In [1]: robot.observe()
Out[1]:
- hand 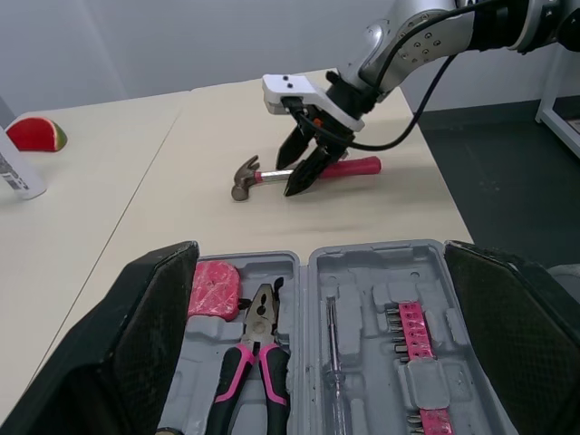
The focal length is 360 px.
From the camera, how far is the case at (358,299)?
Approx. 283 millimeters.

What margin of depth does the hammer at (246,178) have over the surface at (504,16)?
Approx. 146 millimeters.

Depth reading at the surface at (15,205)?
Approx. 523 millimeters.

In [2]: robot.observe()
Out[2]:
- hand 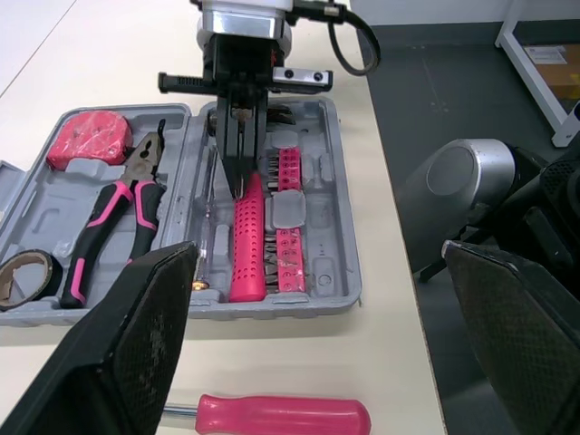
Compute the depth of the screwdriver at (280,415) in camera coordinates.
Approx. 170 millimeters.

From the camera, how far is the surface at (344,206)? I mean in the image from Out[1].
Approx. 385 millimeters.

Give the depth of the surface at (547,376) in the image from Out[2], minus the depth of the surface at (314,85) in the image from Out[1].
-292 millimeters.

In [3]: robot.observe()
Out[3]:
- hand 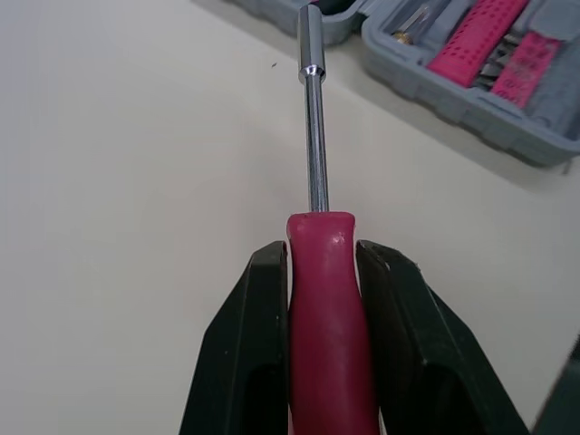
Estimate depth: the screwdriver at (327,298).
Approx. 78 millimeters.

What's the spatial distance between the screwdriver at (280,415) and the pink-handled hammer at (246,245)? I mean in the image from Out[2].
Approx. 100 millimeters.

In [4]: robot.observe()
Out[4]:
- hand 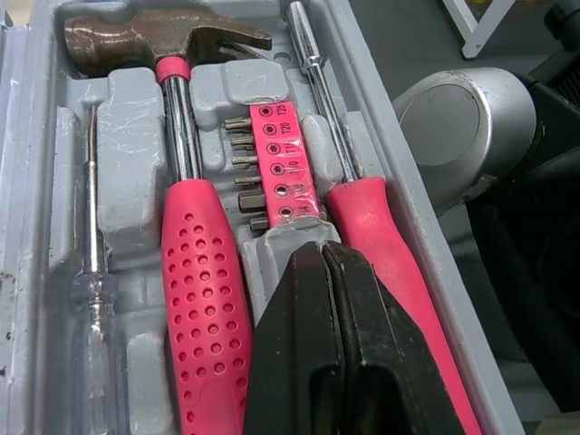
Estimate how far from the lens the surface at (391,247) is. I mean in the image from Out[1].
Approx. 310 millimeters.

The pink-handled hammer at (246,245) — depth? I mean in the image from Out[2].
Approx. 227 millimeters.

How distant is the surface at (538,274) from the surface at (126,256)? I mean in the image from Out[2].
Approx. 235 millimeters.

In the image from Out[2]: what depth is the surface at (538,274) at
Approx. 70 millimeters.

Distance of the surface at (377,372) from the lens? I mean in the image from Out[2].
Approx. 195 millimeters.

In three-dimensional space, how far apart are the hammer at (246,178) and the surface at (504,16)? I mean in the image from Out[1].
Approx. 300 millimeters.

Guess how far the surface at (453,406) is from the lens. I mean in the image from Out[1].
Approx. 222 millimeters.

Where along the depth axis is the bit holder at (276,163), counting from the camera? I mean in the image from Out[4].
Approx. 110 millimeters.

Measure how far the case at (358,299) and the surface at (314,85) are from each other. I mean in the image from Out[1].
Approx. 214 millimeters.

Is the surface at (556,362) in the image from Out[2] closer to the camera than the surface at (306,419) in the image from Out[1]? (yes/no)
Yes.

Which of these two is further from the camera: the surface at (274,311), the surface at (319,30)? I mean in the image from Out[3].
The surface at (319,30).

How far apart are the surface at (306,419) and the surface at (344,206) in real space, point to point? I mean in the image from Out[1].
Approx. 220 millimeters.

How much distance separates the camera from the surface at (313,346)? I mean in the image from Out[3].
Approx. 74 millimeters.

